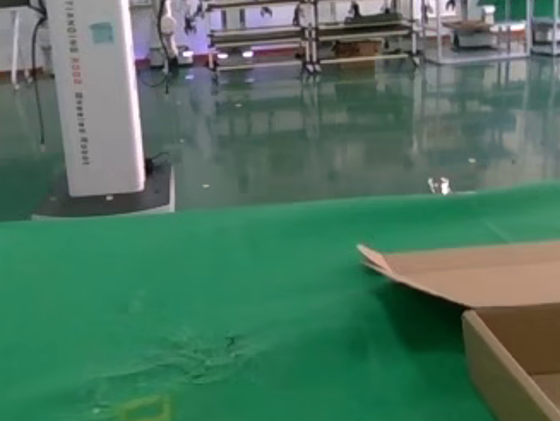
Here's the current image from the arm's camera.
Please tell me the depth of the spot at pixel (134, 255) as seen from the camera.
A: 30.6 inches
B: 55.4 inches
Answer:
A
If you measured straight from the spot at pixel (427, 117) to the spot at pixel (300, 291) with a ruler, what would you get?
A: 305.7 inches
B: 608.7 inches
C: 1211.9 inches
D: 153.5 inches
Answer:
D
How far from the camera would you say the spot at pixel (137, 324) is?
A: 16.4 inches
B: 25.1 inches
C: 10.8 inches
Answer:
B
